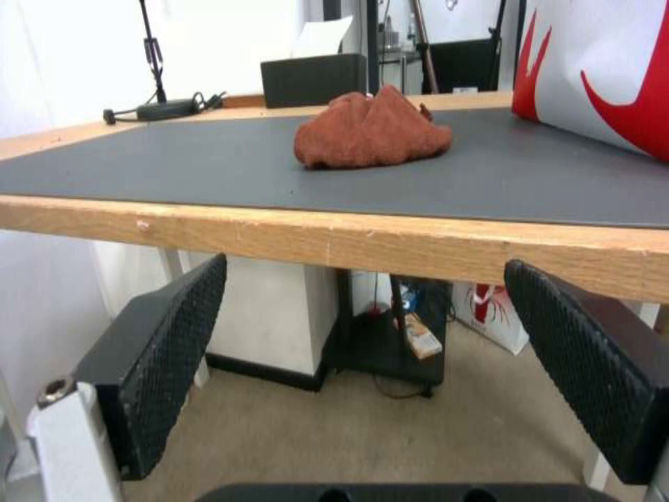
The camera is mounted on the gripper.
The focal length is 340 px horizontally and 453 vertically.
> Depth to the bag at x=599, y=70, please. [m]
0.320 meters.
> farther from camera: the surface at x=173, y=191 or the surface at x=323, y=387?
The surface at x=323, y=387.
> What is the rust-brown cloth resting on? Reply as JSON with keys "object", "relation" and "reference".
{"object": "rust-brown cloth", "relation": "on", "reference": "dark grey tabletop"}
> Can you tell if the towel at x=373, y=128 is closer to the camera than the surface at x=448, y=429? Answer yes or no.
Yes.
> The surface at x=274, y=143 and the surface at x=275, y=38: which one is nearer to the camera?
The surface at x=274, y=143.
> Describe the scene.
A wood-edged table with a dark grey top holds a crumpled rust-brown cloth, a dark box and a white object with red markings. Two black textured gripper fingers reach in from the sides in front of the table. Beneath and behind it are a light-coloured floor, a pale cabinet and a few stored items.
